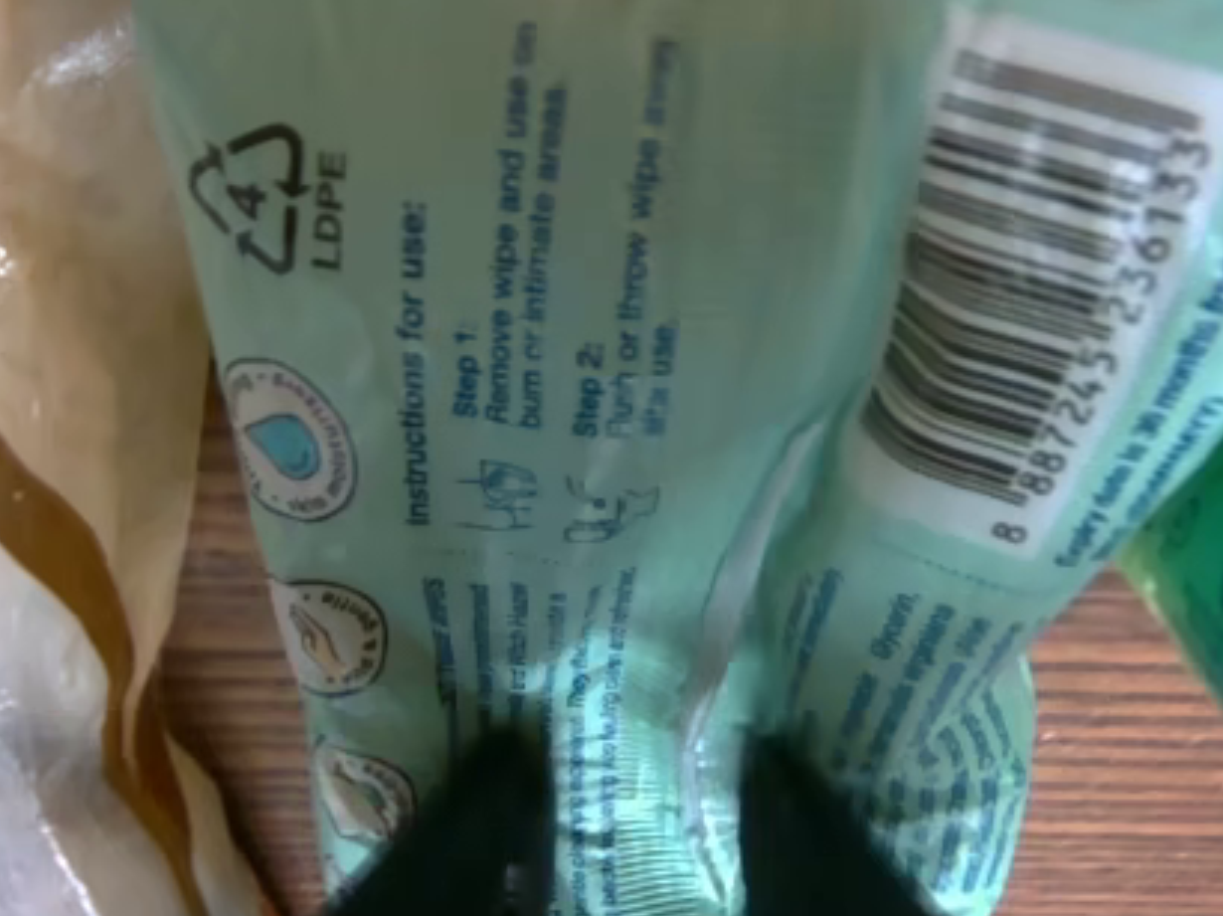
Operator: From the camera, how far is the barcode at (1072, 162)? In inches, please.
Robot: 2.3in
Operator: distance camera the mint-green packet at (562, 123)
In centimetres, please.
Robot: 6.2cm
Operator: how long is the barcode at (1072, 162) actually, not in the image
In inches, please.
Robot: 1.3in
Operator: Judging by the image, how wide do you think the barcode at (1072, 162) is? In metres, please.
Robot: 0.017m
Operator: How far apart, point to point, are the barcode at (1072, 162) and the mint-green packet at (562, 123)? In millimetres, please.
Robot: 32mm
